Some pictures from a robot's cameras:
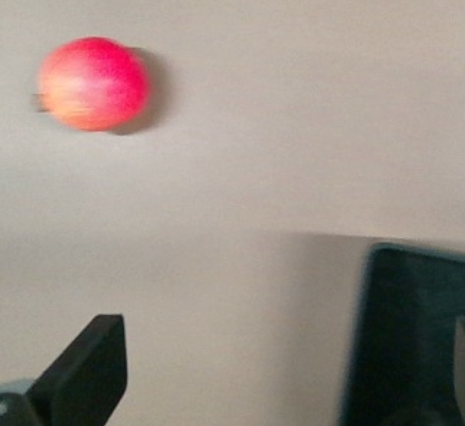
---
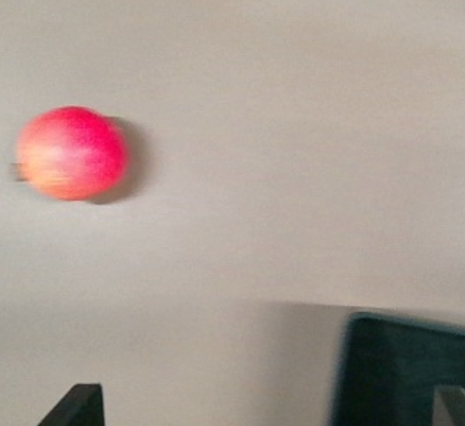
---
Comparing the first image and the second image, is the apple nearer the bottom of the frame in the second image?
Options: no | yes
yes
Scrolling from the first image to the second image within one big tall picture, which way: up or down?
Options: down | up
up
